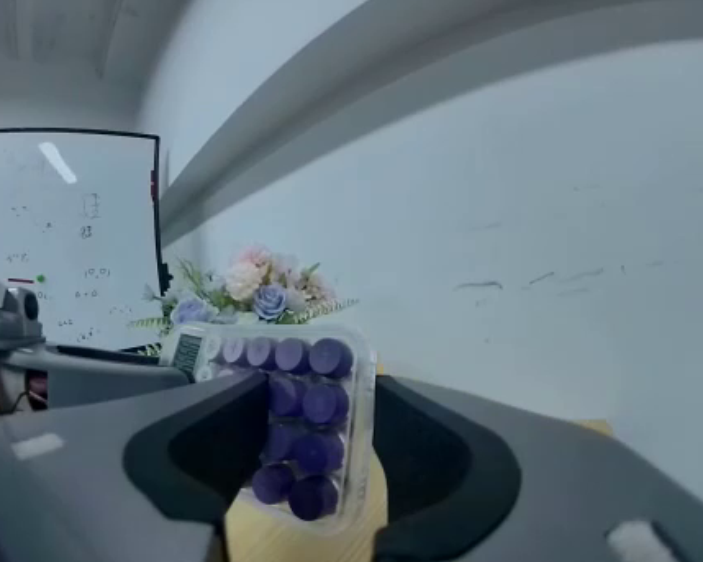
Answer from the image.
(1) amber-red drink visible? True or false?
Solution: False
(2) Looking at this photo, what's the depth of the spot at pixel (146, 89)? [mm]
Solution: 1228 mm
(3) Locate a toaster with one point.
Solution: The camera can't see the toaster from here.
